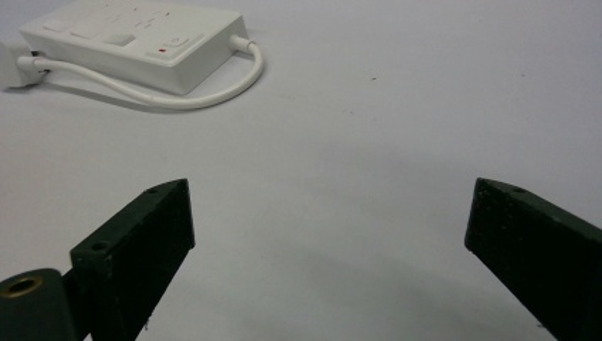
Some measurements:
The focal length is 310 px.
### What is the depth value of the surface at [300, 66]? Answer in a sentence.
From the viewpoint of this photo, the surface at [300, 66] is 23.5 cm away.

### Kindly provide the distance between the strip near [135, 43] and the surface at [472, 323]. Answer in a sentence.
Taking depth into account, the strip near [135, 43] and the surface at [472, 323] are 27.7 cm apart.

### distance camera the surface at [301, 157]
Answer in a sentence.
In camera coordinates, the surface at [301, 157] has a depth of 17.3 cm.

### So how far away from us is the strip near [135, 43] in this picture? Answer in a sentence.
Relative to the camera, the strip near [135, 43] sits at a depth of 24.0 cm.

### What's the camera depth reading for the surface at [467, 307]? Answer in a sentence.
From the lens, the surface at [467, 307] is about 11.3 cm away.

